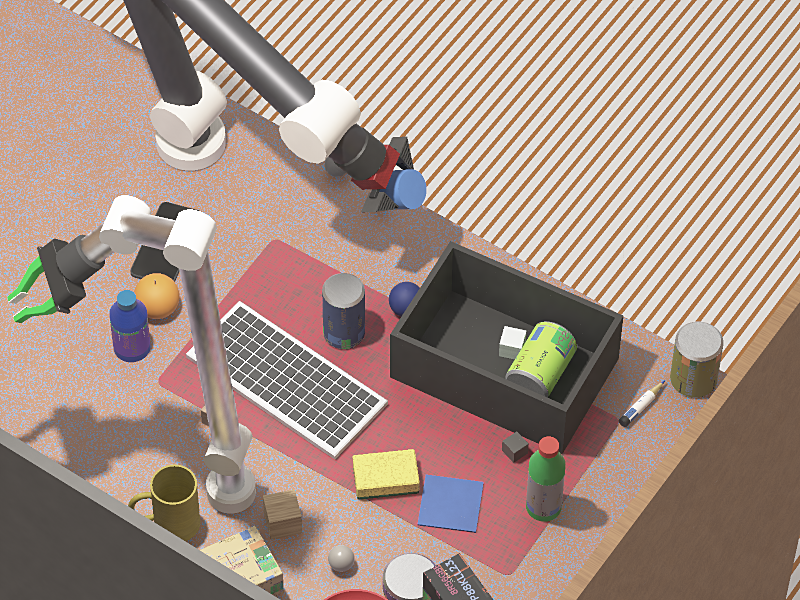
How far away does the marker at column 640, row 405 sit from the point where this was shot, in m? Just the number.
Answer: 4.86
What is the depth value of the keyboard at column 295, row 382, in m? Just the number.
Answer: 4.88
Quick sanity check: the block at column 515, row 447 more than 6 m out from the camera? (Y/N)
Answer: N
